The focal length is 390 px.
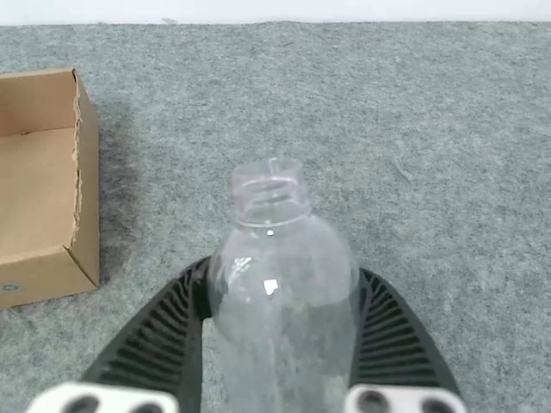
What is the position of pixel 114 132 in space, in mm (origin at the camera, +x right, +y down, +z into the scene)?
(-140, -63, 326)

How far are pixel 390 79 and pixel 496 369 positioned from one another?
0.869 feet

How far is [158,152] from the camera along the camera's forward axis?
31.0cm

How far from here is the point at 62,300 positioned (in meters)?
0.240

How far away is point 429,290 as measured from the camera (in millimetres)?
249

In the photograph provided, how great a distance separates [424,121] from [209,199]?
19.9 centimetres

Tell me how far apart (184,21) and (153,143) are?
20.3 cm

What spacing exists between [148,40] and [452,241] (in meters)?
0.357

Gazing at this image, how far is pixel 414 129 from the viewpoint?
1.094ft

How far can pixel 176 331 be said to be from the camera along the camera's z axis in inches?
3.90

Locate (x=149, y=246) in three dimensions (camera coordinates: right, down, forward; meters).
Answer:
(-0.089, 0.026, 0.261)

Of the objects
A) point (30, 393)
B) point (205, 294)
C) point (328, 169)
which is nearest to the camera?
point (205, 294)

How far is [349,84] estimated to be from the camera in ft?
1.208

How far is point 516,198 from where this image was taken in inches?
11.52

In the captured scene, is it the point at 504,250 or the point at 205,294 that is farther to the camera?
the point at 504,250

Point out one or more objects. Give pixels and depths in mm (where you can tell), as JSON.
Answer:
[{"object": "uncapped bottle", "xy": [269, 194]}, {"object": "cardboard box", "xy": [39, 171], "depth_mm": 299}]

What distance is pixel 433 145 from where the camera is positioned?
0.323 metres
